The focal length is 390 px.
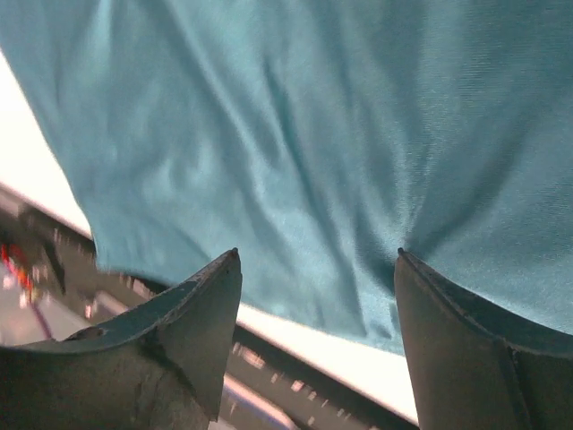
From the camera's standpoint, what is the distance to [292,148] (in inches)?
5.93

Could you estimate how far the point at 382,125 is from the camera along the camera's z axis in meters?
0.125

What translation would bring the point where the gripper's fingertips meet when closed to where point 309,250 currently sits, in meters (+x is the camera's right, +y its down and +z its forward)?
(-0.002, -0.001, 0.025)

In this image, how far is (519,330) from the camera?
0.073 meters

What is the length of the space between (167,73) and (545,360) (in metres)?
0.169

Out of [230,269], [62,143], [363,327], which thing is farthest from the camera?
[62,143]

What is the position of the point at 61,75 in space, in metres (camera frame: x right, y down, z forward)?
(-0.118, -0.073, 0.213)

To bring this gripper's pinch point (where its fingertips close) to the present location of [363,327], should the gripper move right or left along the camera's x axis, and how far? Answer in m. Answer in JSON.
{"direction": "right", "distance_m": 0.024}

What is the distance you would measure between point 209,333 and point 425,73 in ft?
0.316

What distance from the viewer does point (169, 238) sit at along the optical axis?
0.239 meters

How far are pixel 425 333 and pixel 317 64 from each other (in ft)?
0.298

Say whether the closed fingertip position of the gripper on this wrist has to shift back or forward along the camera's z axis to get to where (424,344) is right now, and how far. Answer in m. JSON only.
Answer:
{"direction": "back", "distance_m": 0.043}

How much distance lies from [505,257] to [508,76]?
0.058 m

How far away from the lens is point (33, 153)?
0.928ft

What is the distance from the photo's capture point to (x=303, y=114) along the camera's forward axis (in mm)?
140

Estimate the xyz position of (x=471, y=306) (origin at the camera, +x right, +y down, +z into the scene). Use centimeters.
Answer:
(4.4, 2.2, 8.8)

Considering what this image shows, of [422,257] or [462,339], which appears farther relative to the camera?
[422,257]

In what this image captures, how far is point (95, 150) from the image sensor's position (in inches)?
9.12

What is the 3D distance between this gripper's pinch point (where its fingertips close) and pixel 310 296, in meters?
0.048

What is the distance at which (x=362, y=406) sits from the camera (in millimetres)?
215

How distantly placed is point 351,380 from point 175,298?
0.470 feet

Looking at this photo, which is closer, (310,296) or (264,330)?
(310,296)

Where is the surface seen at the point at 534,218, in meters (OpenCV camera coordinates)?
(0.075, 0.001, 0.110)

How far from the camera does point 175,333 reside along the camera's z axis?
0.276ft

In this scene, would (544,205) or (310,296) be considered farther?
(310,296)

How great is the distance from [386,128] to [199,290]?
0.077 meters

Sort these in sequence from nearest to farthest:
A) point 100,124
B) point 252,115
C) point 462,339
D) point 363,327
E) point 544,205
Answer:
1. point 462,339
2. point 544,205
3. point 252,115
4. point 363,327
5. point 100,124
